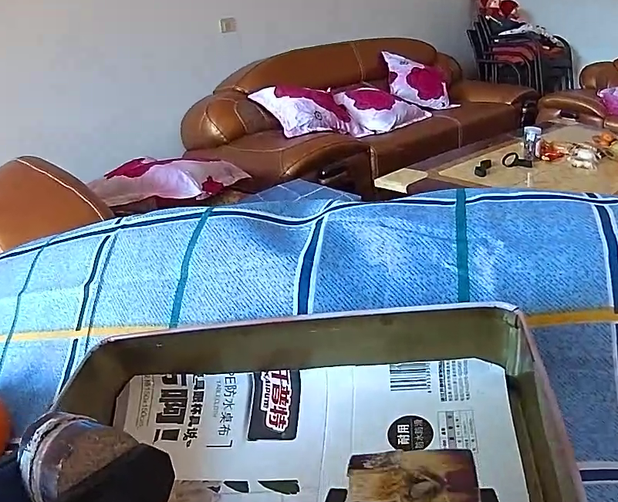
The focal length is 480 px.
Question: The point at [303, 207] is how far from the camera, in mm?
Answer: Around 306 millimetres

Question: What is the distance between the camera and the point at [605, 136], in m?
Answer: Around 1.590 metres

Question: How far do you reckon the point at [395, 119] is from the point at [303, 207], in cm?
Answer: Around 220.5 centimetres

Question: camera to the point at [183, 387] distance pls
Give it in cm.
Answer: Around 22.6 centimetres

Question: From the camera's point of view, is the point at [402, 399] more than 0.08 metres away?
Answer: Yes

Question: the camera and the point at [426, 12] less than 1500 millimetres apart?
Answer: No

